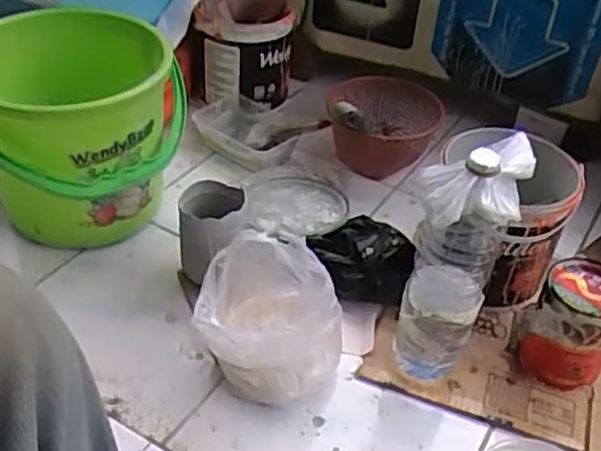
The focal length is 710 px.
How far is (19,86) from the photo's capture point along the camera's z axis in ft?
3.858

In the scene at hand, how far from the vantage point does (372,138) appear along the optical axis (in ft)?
3.923

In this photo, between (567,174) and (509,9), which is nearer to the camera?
(567,174)

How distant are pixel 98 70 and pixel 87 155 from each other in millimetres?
225

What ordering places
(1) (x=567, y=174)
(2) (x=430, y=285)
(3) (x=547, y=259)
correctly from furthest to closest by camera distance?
(1) (x=567, y=174) → (3) (x=547, y=259) → (2) (x=430, y=285)

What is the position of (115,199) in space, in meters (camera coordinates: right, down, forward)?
(-0.257, -0.036, 0.987)

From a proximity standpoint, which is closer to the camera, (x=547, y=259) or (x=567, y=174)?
(x=547, y=259)

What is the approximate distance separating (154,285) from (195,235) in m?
0.126

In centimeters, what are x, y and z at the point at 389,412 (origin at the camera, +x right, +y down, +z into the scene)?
(10.7, 22.5, 85.1)

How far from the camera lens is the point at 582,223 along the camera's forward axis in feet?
3.848

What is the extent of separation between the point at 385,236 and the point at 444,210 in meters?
0.290

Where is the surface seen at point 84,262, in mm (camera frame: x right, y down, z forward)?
(-315, 54, 1038)

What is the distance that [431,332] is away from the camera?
2.674ft

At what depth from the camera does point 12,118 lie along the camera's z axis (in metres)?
0.895

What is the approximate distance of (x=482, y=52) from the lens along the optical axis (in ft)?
4.367

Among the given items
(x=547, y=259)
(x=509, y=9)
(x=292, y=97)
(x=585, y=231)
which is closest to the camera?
(x=547, y=259)

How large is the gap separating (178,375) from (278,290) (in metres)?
0.159

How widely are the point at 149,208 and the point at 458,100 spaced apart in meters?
0.647

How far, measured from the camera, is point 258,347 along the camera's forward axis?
745 mm

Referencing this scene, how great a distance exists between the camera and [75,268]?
3.383ft

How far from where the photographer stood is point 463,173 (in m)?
0.707

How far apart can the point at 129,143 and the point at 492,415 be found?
1.915 ft

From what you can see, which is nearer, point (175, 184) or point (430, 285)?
point (430, 285)
